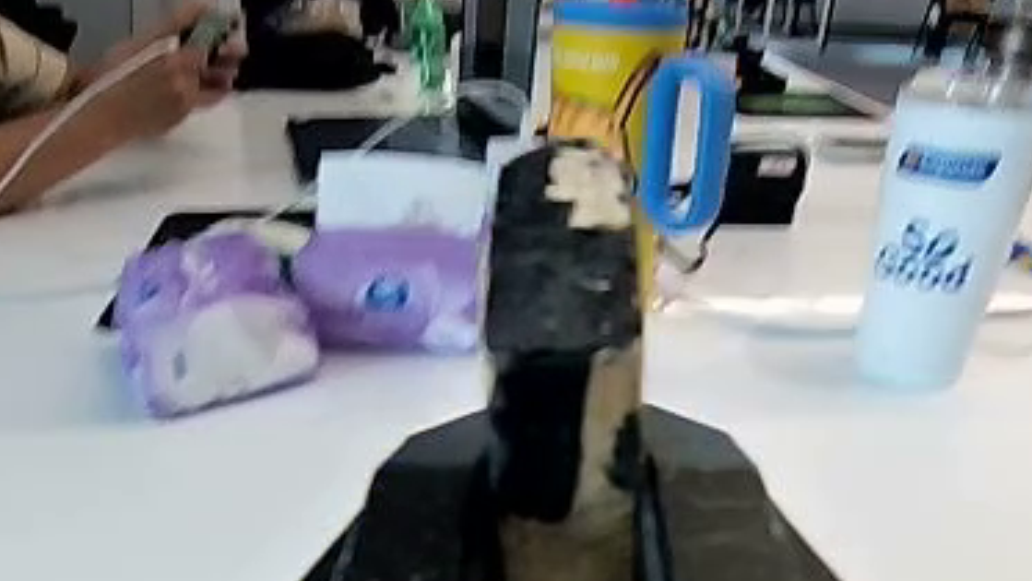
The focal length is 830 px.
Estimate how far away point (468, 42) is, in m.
1.068
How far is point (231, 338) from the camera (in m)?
0.463
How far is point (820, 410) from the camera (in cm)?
49.5
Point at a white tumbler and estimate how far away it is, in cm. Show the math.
Location: (969, 134)
Endpoints: (918, 388), (982, 71)
Size in the image = √((982 - 918)² + (388 - 71)²) = 323 px
True size ≈ 18.9 cm
Distance from the camera = focal length × true size / size in the image = 830 × 18.9 / 323 = 48.6 cm
